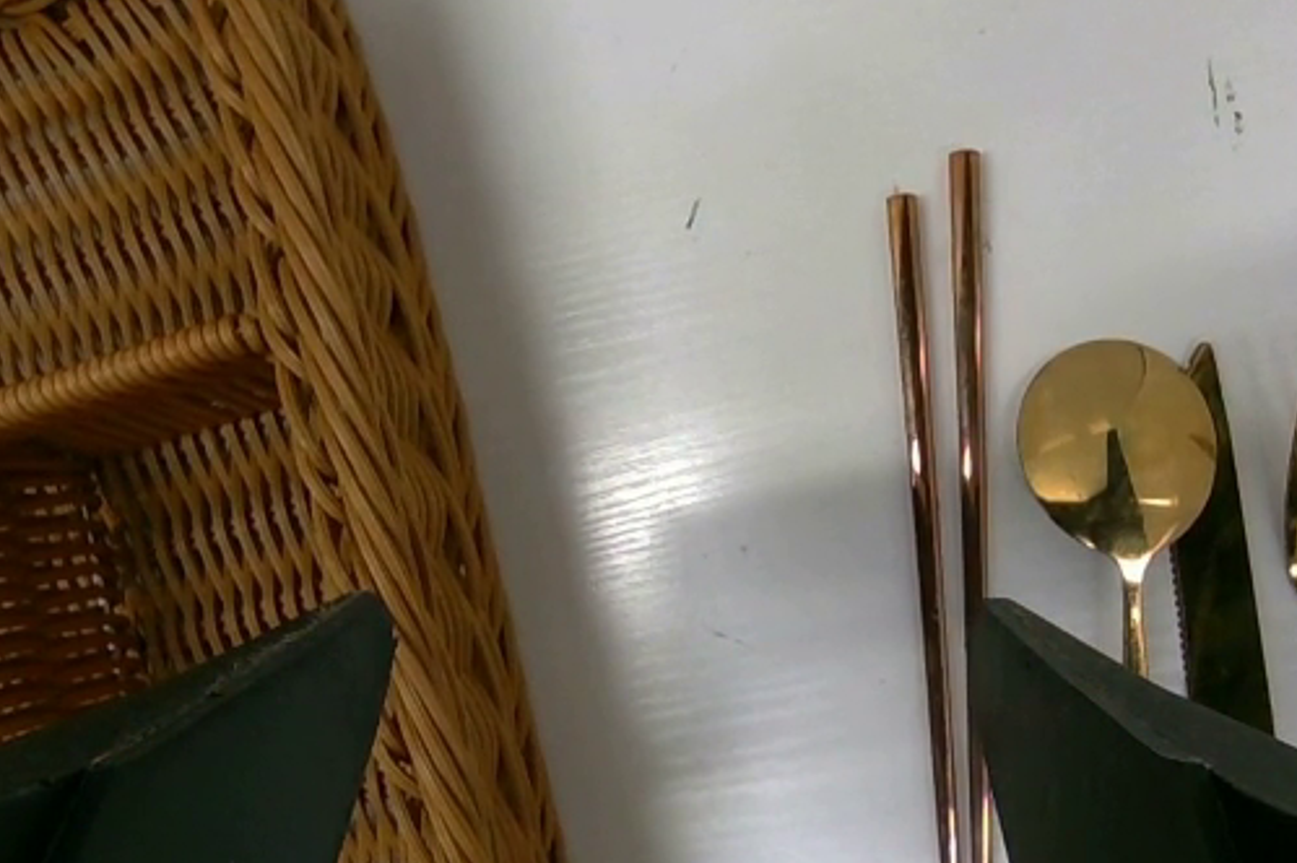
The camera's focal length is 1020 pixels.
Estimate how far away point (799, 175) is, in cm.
23.1
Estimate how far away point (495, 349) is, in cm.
24.5
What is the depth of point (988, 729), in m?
0.140
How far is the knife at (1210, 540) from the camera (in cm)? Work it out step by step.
True size ≈ 1.4 cm
Edges: (1175, 546), (1245, 536)
Size in pixels = √((1245 − 1175)² + (546 − 536)²) = 71 px
Depth = focal length × true size / size in pixels = 1020 × 1.4 / 71 = 20.1 cm
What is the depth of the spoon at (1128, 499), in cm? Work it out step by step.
True size ≈ 3.5 cm
Edges: (1069, 532), (1215, 452)
Size in pixels = √((1215 − 1069)² + (532 − 452)²) = 166 px
Depth = focal length × true size / size in pixels = 1020 × 3.5 / 166 = 21.5 cm
